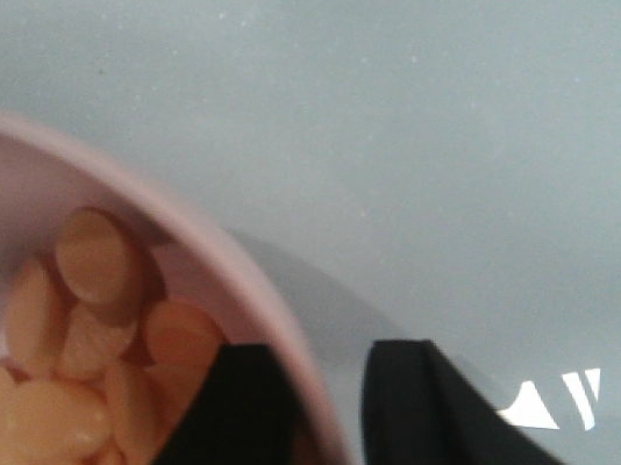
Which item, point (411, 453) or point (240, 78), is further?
point (240, 78)

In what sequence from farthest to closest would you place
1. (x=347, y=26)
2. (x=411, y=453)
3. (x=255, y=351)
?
(x=347, y=26) → (x=255, y=351) → (x=411, y=453)

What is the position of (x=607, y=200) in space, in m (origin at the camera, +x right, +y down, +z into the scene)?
(0.066, -0.007, 0.129)

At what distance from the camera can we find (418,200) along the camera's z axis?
136mm

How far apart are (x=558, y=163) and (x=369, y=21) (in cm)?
5.4

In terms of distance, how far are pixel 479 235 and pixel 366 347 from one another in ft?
0.13

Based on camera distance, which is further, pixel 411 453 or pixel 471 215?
pixel 471 215

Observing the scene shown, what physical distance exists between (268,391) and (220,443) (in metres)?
0.01

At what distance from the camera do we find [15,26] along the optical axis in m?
0.14

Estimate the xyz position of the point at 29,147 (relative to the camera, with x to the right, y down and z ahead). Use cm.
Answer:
(-6.2, -1.9, 12.7)

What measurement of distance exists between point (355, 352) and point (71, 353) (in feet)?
0.24

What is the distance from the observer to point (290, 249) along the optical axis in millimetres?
143

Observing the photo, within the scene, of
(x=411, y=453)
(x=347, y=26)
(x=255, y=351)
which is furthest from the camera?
(x=347, y=26)

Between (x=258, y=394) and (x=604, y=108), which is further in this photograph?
(x=604, y=108)

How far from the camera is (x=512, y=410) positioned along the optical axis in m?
0.14

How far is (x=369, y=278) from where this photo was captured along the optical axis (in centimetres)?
14.1

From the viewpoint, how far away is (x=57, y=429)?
0.477ft

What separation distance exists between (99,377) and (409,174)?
3.68 inches

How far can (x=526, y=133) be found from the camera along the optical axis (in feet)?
0.43

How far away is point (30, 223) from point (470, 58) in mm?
111

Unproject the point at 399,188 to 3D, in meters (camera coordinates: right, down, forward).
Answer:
(0.021, -0.010, 0.137)

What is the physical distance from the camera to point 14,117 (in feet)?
0.49

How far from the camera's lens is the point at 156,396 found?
144 millimetres
